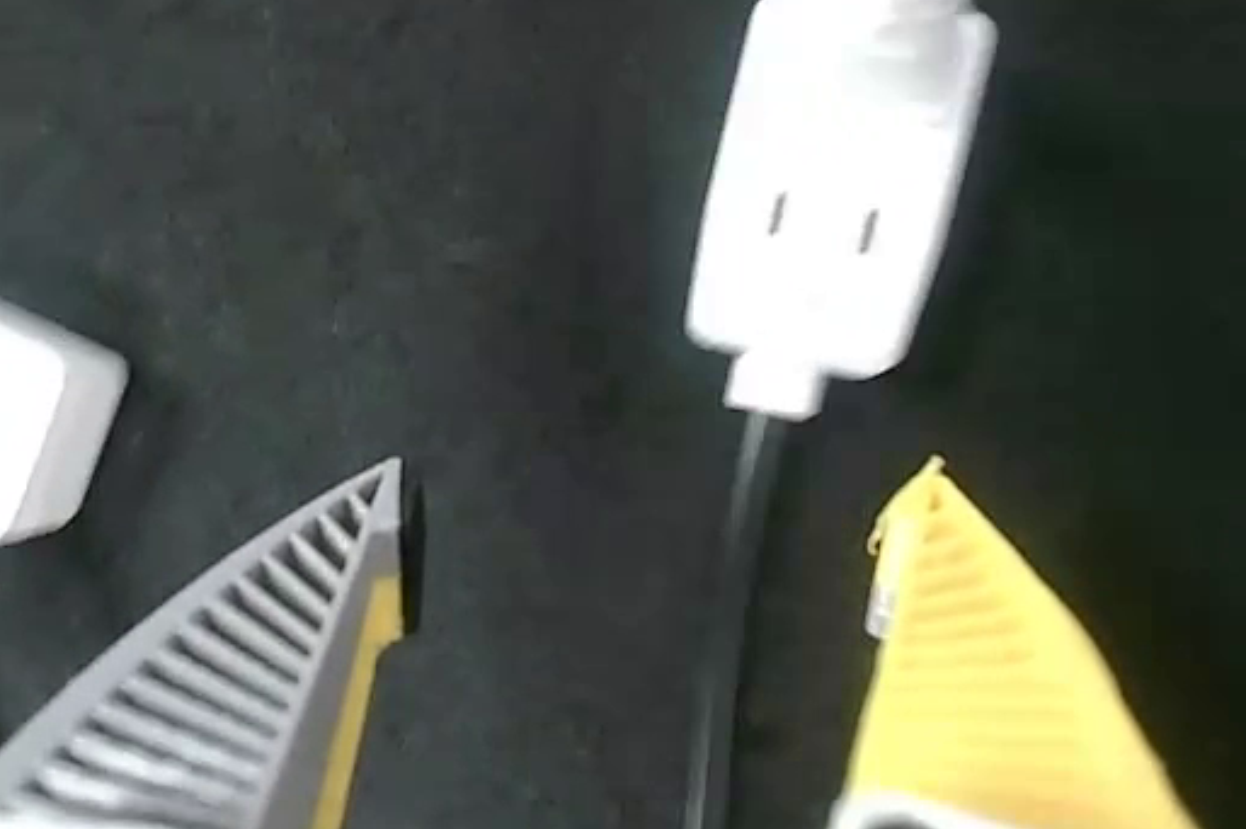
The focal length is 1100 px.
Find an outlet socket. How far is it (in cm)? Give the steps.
Location: (837, 190)
Endpoints: (723, 135), (959, 191)
Apparent span = √((959 − 723)² + (191 − 135)²) = 243 px
Real span ≈ 3.1 cm
Distance = focal length × real span ÷ apparent span = 1100 × 3.1 ÷ 243 = 14.0 cm
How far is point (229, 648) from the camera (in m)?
0.095
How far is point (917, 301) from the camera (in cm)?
14.9
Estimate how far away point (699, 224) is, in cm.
16.0
